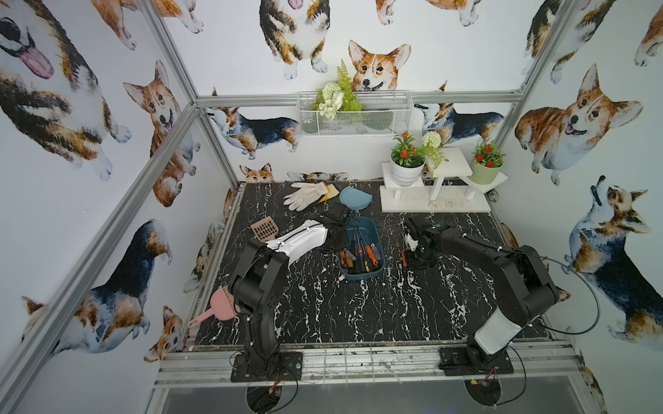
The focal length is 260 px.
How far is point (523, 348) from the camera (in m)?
0.80
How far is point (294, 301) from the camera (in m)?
0.89
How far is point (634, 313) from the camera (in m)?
0.61
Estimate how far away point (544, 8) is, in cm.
76.7
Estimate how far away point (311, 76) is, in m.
0.89
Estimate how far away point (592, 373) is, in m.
0.72
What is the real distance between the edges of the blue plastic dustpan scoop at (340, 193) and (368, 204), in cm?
14.3
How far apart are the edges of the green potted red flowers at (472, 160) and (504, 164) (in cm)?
10.7
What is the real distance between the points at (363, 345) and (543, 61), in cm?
108.8
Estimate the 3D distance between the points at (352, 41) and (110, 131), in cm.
70.6
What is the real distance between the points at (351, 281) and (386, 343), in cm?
22.6
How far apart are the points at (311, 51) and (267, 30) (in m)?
0.14
